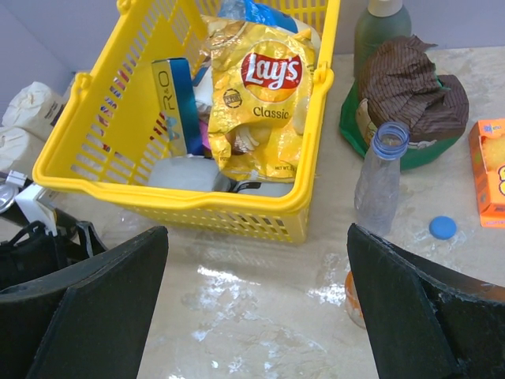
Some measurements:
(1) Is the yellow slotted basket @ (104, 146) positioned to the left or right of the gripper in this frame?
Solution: left
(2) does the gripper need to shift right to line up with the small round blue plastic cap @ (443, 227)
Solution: yes
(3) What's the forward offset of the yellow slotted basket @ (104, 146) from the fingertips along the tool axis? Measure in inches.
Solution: ~9.4 in
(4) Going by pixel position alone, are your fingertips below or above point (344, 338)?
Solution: above
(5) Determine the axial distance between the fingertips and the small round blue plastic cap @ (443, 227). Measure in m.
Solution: ~0.159 m
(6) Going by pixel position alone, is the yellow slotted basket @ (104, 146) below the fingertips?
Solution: no
